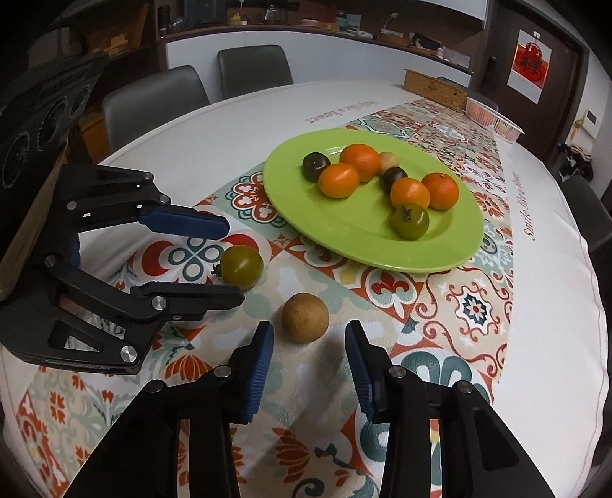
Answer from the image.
Compute the depth of the point at <213, 361> in camera coordinates. Use inches. Number only. Answer: 4.7
Of the point at <243, 459> and the point at <253, 288>, which is a longer way from the camera? Answer: point at <253, 288>
distance from camera to the point at <411, 242>, in inches? Number only. Answer: 6.6
Could you figure out which of the point at <152, 428> and the point at <165, 236> is farther away? Answer: point at <165, 236>
Range to the point at <466, 137>, in inches? Number only. Answer: 16.4
